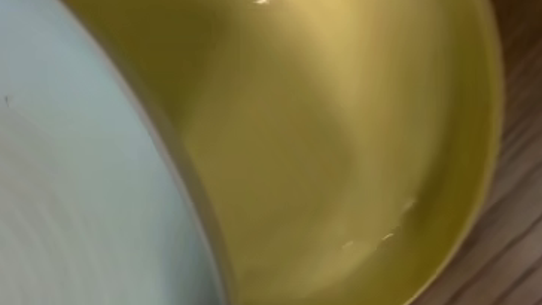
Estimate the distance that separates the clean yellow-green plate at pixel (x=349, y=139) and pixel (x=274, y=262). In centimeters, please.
5.6 centimeters

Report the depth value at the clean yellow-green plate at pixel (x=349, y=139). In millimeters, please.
166 millimeters

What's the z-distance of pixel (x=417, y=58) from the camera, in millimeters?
155 millimeters

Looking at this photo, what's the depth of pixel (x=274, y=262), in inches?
7.2 inches

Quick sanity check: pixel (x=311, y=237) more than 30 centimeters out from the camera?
no

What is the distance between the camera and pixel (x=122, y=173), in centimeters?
10.2 centimeters

